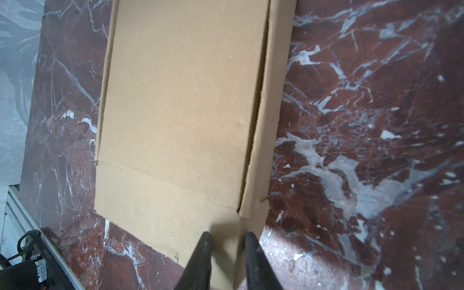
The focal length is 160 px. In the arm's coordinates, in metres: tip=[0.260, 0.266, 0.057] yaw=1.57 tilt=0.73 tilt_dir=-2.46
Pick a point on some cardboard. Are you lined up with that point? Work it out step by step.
Cardboard: at (195, 69)
Spot straight below the gripper: (224, 239)
Gap right in the picture ≈ -0.017 m
Gap up in the picture ≈ 0.096 m
Picture right, in the arm's axes = (cos(yaw), sin(yaw)) = (cos(1.57), sin(1.57)) = (0.001, 1.000)
Picture up, in the arm's axes = (-sin(yaw), cos(yaw)) = (-1.000, 0.001)
Move = gap right · picture right + gap up · picture up = -0.017 · (0.001, 1.000) + 0.096 · (-1.000, 0.001) = (-0.096, -0.017) m
Target = tip + move = (0.260, 0.266) + (-0.096, -0.017) = (0.164, 0.249) m
Distance to move = √((-0.096)² + (-0.017)²) = 0.097 m
Lined up (within 0.02 m)? 0.097 ≥ 0.02, so no
